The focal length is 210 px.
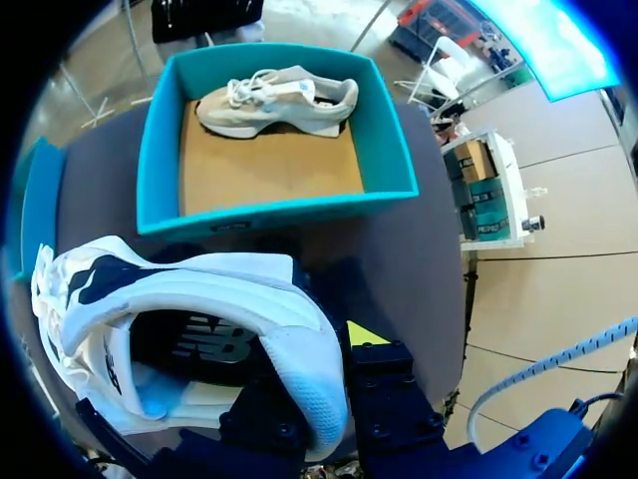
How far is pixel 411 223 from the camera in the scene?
0.465 metres

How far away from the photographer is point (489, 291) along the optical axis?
1452mm

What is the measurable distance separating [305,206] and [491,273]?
190.9cm

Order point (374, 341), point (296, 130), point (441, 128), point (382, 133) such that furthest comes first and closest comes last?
point (441, 128) → point (296, 130) → point (382, 133) → point (374, 341)

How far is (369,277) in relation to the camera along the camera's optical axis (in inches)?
16.29

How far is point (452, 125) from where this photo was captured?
1254mm

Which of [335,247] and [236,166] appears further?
[335,247]

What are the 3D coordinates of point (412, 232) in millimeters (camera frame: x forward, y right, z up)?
(464, 184, 31)

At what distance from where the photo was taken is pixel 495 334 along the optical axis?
4.241ft

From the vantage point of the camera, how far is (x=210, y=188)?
0.303 meters

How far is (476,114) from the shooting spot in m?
1.483

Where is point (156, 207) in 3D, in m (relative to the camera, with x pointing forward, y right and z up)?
(0.192, -0.223, 0.048)

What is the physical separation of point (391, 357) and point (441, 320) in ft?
1.735

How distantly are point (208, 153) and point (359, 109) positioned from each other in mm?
305

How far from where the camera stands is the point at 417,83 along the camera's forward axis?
1283 millimetres

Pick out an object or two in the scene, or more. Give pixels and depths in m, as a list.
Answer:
- shoebox (280, 211): 0.230 m
- sneaker (199, 300): 0.068 m

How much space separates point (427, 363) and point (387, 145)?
0.549 m

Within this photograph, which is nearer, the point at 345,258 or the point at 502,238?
the point at 345,258
